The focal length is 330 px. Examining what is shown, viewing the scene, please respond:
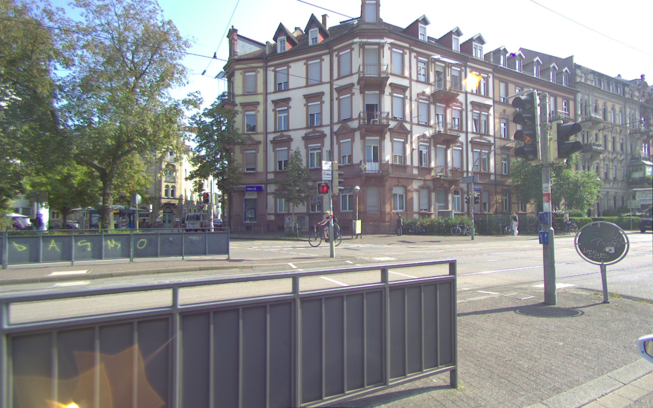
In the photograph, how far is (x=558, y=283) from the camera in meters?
6.77

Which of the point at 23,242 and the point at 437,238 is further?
the point at 437,238

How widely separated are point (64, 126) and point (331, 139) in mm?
17993

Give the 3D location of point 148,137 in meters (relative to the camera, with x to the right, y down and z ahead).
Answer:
(-9.83, -3.63, 18.22)

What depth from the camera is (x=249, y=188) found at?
1226 inches

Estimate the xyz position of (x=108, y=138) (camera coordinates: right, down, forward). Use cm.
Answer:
(-1033, -306, 1566)

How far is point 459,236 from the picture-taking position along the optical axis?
2298cm

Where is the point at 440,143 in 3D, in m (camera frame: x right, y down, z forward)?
(10.12, -5.45, 30.24)

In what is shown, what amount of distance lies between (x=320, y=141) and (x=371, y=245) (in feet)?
50.8

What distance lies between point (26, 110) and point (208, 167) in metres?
11.5

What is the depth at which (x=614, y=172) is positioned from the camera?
4495 cm

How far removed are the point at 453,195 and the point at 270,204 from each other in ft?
55.6

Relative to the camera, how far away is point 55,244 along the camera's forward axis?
9.27 meters

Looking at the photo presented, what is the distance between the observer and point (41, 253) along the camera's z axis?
29.9 ft

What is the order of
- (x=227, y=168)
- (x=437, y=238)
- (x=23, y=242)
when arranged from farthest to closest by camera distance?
1. (x=227, y=168)
2. (x=437, y=238)
3. (x=23, y=242)

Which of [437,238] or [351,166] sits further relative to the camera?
[351,166]

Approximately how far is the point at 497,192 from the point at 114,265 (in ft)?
111

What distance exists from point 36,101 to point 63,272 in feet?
38.7

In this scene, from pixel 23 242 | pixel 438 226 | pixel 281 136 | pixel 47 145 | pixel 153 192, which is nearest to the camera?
pixel 23 242

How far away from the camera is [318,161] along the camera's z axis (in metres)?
33.1

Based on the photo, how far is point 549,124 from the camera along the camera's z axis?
5.29 metres

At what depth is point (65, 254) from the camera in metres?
9.30

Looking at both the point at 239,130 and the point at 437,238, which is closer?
the point at 437,238
